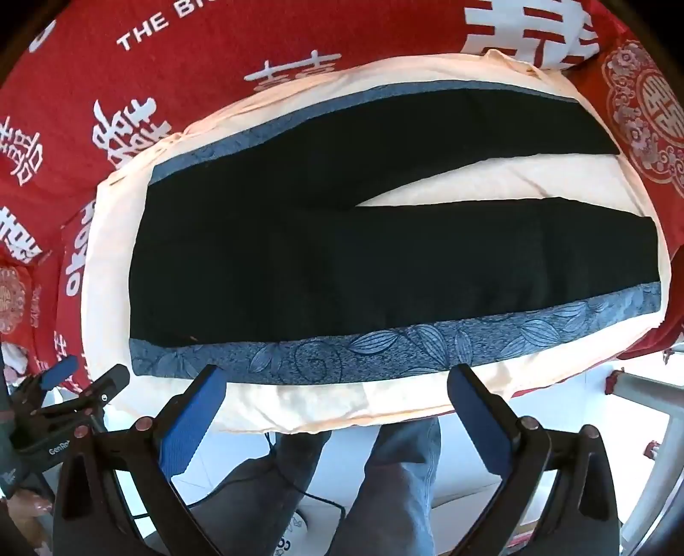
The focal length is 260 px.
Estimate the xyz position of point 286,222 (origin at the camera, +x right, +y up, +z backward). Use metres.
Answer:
(-0.051, 0.070, -0.258)

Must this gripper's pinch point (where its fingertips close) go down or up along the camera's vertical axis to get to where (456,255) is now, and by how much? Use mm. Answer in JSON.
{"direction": "up", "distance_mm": 67}

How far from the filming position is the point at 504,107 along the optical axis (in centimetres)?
21.2

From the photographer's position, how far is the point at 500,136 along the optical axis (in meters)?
0.214

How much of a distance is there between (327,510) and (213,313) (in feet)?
2.971

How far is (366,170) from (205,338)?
0.850ft

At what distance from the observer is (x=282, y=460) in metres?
0.427

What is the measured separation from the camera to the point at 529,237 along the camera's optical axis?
19.3 cm

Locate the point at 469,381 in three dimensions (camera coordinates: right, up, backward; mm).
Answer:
(53, -36, -90)

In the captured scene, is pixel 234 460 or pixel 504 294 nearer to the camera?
pixel 504 294

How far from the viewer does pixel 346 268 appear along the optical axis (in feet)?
0.759

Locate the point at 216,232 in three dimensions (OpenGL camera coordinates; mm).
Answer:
(-143, 70, -285)

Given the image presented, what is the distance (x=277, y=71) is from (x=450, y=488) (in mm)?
1210

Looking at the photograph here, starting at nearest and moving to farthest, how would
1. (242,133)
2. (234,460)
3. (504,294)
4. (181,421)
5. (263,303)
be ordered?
(181,421) → (504,294) → (263,303) → (242,133) → (234,460)

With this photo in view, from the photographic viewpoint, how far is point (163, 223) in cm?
31.1

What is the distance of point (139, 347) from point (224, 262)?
0.192 meters

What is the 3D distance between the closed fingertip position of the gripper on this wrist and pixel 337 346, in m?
0.111

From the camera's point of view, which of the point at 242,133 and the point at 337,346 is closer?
the point at 337,346

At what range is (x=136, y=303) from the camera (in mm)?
297

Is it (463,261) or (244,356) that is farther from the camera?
(244,356)

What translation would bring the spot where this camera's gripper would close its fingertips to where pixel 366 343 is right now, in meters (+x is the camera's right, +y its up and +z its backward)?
(0.027, -0.011, -0.103)

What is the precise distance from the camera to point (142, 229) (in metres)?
0.319

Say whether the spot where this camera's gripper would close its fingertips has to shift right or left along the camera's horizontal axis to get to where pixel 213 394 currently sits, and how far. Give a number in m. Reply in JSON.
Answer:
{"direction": "left", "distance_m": 0.054}

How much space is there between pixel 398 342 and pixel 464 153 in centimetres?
20.7

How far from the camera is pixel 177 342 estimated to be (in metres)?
0.281

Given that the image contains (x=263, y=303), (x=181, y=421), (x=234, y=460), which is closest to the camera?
(x=181, y=421)

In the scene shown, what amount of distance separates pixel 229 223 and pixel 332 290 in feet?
0.497
